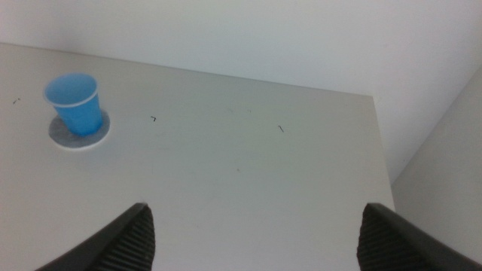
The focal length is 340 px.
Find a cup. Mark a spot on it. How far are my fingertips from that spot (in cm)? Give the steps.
Where the fingertips would meet: at (257, 229), depth ≈ 11.9 cm
Cup: at (71, 90), depth ≈ 48.7 cm
Ahead = object depth - fingertip depth = 48.7 - 11.9 = 36.8 cm
Right of the fingertips ≈ -24.2 cm
Down from the fingertips ≈ -9.8 cm
Distance = √(ahead² + right² + down²) = √(36.8² + (-24.2)² + (-9.8)²) = 45.1 cm
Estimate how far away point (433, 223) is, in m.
0.643
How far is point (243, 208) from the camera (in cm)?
46.1
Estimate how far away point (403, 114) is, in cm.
66.2
